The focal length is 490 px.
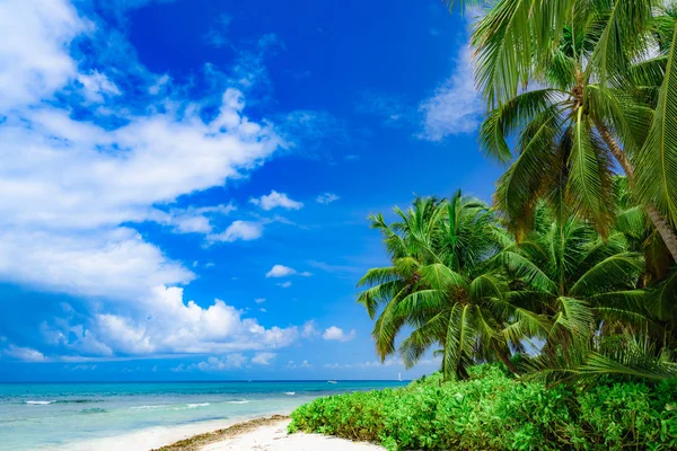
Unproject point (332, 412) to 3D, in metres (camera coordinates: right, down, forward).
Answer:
(-0.13, 3.82, 9.95)

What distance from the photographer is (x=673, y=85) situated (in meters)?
4.74

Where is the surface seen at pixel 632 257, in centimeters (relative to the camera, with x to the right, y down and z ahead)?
(743, 81, 1230)

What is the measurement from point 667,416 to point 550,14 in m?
4.11

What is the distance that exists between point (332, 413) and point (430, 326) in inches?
240

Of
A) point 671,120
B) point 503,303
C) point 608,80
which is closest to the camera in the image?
point 671,120

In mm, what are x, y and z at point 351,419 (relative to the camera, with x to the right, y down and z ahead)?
(250, 3743, 9352)

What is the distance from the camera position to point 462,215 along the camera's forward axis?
53.0ft

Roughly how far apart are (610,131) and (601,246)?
5.68m

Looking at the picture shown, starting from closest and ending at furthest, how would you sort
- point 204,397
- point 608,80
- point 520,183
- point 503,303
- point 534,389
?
point 534,389, point 608,80, point 520,183, point 503,303, point 204,397

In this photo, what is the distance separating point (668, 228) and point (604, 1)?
3875 mm

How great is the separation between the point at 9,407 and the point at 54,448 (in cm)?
2488

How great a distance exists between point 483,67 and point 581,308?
8.74 meters

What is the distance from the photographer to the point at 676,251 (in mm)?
7516

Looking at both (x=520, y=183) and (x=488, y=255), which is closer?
(x=520, y=183)

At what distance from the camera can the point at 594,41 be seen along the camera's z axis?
9.84 meters

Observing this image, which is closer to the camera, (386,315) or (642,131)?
(642,131)

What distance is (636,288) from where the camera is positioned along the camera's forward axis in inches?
525

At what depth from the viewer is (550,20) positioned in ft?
15.1

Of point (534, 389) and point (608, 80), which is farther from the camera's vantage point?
point (608, 80)

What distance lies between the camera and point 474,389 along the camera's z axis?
24.1 feet

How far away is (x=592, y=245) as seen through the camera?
14156mm

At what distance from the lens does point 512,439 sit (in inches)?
234
